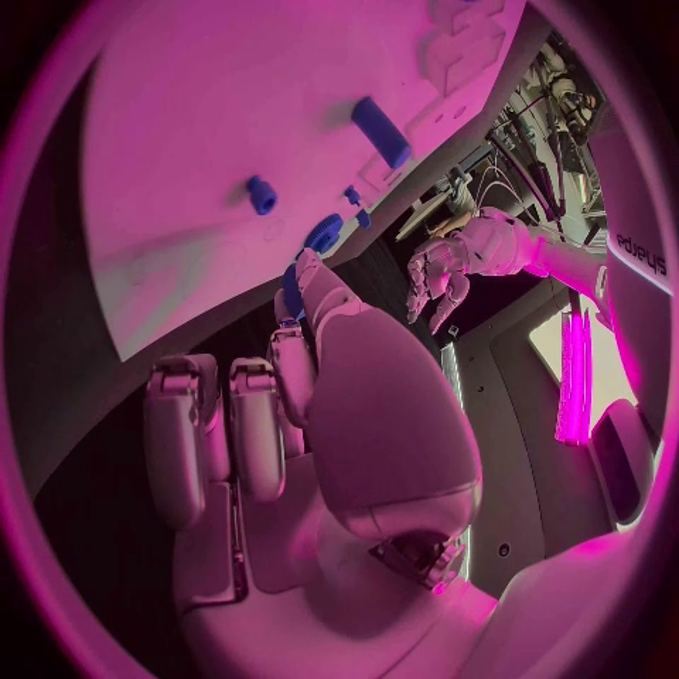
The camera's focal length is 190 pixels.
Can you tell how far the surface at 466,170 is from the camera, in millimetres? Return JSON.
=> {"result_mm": 870}
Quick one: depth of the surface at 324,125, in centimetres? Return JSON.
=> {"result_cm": 7.7}
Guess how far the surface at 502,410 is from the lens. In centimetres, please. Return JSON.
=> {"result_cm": 128.8}
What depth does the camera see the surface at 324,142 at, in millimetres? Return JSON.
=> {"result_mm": 90}
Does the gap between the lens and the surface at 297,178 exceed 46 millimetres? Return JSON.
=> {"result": true}
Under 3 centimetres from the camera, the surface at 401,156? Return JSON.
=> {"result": false}
